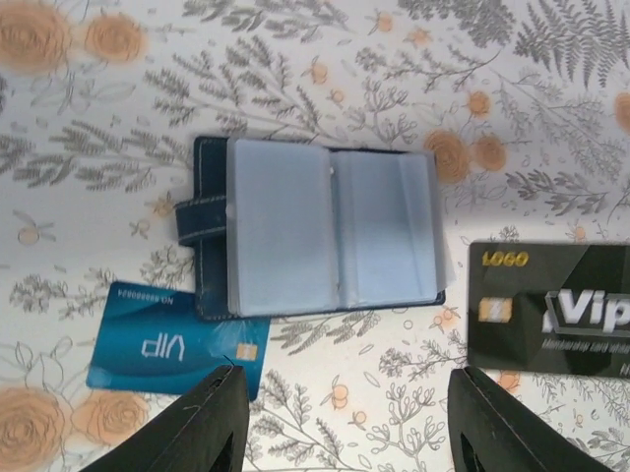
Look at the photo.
Input: Suppose someone stood far beyond both objects, looking straight back toward the camera. Which would be farther from them, the teal-blue credit card at (158, 349) or the black card at (565, 299)?
Output: The black card.
Input: If a vertical line is drawn on the image halfway between the teal-blue credit card at (158, 349) and the black card at (565, 299), is the teal-blue credit card at (158, 349) to its right or left?
Output: Left.
Input: To bring the camera into contact with one of the teal-blue credit card at (158, 349) or the black card at (565, 299), which needs less travel?
Output: The black card.
Input: Nudge the teal-blue credit card at (158, 349) a little leftward in the picture: are the black card at (565, 299) and the teal-blue credit card at (158, 349) then further apart or closer together?
Output: Further apart.
